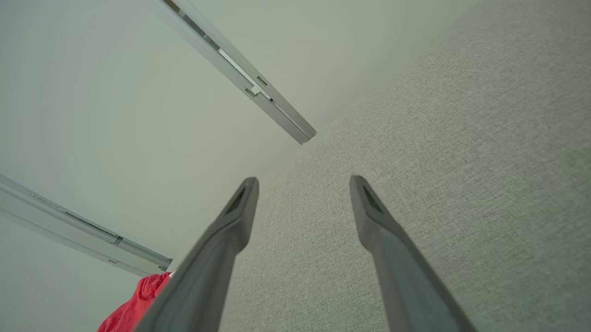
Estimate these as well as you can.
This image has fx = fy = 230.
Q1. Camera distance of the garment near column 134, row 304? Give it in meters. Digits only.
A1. 0.470

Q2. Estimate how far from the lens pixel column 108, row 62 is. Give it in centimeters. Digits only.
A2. 65.1

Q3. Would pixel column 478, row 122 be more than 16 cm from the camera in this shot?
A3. Yes.

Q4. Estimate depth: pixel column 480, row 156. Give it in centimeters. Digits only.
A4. 19.1

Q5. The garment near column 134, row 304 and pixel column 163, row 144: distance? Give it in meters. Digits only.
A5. 0.516

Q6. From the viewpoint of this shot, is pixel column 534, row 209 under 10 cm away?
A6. No.

